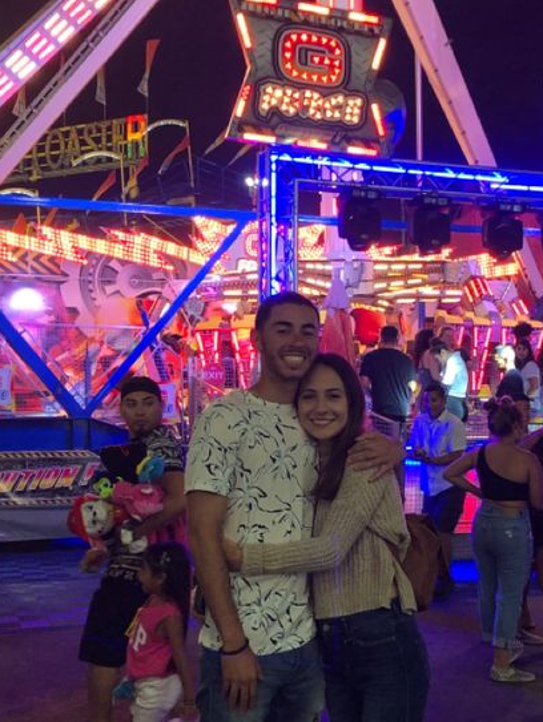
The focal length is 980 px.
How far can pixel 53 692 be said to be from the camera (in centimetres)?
598

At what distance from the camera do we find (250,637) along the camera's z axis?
258cm

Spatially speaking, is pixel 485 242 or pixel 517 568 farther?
pixel 485 242

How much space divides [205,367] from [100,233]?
811cm

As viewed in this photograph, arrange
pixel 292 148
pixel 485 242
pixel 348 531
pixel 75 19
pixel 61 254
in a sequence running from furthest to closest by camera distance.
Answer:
pixel 61 254, pixel 75 19, pixel 485 242, pixel 292 148, pixel 348 531

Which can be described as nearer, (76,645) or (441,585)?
(76,645)

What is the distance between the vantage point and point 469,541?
34.2ft

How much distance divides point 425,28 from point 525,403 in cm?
1855

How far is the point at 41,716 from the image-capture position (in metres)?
5.52

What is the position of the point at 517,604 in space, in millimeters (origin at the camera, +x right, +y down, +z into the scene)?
(1558, 1546, 6061)

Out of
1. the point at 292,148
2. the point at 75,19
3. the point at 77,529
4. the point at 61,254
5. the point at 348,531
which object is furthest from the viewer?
the point at 61,254

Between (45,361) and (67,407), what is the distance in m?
0.92

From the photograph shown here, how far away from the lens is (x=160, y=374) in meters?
18.9

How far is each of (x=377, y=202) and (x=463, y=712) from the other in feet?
28.2

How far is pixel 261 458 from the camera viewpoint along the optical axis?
8.70ft

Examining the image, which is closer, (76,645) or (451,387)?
(76,645)

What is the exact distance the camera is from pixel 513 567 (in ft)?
20.2

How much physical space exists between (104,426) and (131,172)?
25530mm

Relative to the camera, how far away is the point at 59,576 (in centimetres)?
1020

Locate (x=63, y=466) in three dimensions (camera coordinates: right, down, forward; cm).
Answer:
(-266, 135, 1254)

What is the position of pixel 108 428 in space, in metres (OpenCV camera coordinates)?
(-2.26, 0.95, 13.65)

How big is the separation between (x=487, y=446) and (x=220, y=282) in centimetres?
1581

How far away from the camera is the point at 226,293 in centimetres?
2263
